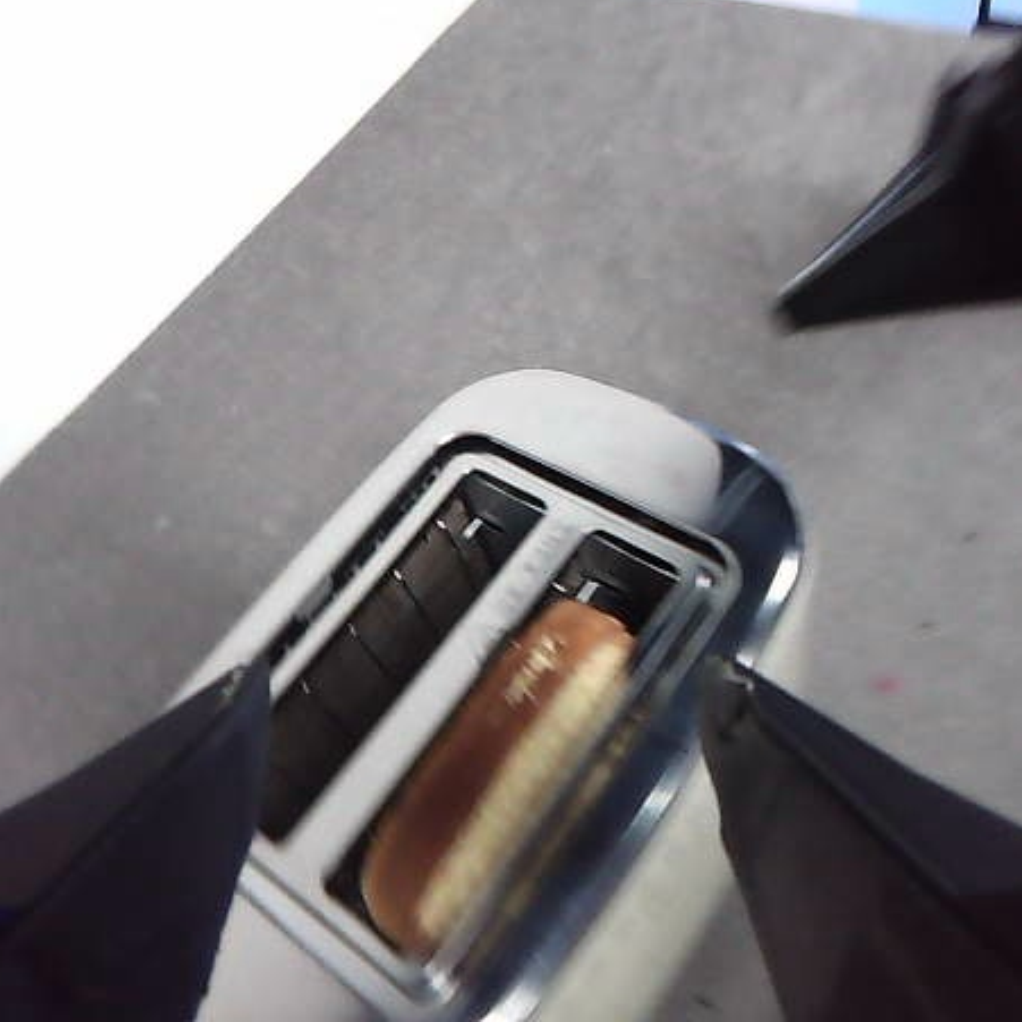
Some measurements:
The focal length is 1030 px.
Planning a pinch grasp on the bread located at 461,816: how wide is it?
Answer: 36 mm
